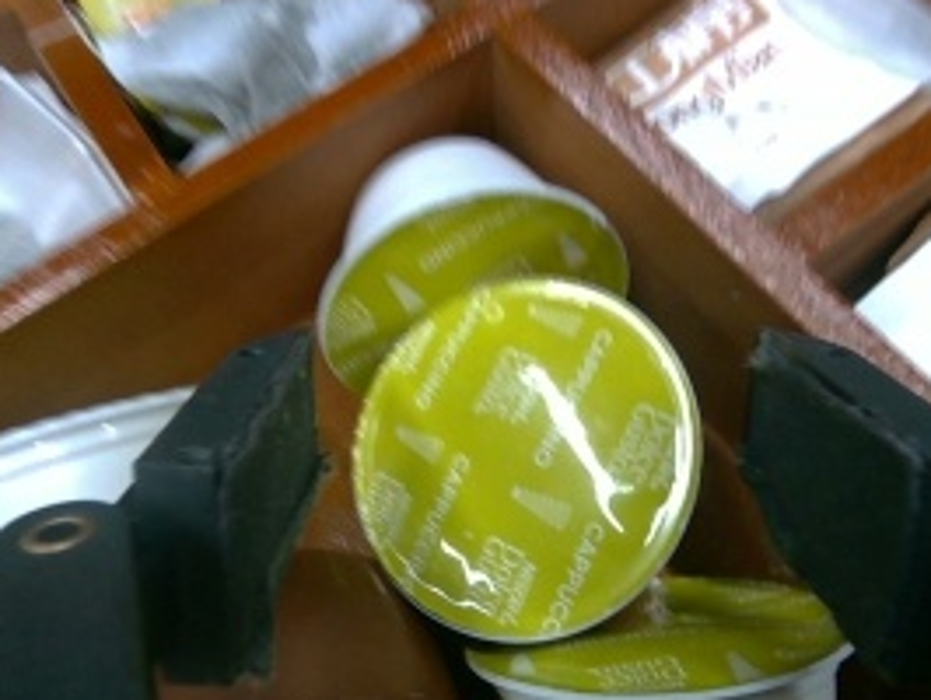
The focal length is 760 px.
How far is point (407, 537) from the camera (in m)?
0.103
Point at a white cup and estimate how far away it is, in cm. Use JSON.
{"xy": [40, 470], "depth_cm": 10.2}
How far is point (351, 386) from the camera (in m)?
0.134
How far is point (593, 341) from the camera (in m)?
0.108
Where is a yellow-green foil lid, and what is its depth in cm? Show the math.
Position in the image: (526, 453)
Opposite edges: (526, 278), (526, 642)
Apparent size = 642 - 278 = 364 px
Real size ≈ 4.9 cm
Distance from the camera = focal length × real size / apparent size = 760 × 4.9 / 364 = 10.2 cm
